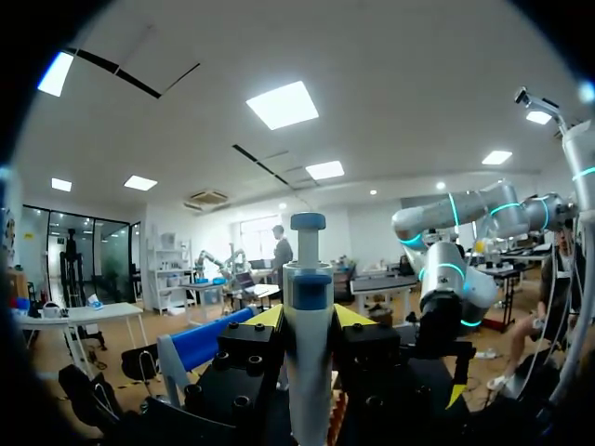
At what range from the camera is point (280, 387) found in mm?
436

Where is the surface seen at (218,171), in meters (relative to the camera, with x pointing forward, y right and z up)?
(2.947, -1.494, 1.029)

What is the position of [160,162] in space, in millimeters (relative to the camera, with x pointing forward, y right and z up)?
(2194, -2188, 1055)

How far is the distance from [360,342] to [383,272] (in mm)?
3459

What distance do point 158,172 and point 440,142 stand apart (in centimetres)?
459.9

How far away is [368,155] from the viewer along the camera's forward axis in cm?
299.7

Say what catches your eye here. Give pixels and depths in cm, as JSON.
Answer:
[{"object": "blue plunger cap", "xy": [308, 221], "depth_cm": 9.6}]

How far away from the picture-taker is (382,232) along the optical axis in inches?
207.46

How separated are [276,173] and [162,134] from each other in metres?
2.128

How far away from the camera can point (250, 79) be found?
1.300 meters

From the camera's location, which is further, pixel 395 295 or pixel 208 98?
pixel 395 295

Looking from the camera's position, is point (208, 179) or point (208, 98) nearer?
point (208, 98)

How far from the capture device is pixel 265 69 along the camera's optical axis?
1212 mm

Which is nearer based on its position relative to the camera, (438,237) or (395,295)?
(438,237)

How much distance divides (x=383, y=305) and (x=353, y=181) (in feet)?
8.367

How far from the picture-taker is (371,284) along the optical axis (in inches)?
83.77

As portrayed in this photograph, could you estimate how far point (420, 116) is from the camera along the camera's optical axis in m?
1.870

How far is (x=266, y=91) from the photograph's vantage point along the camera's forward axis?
146.9 cm
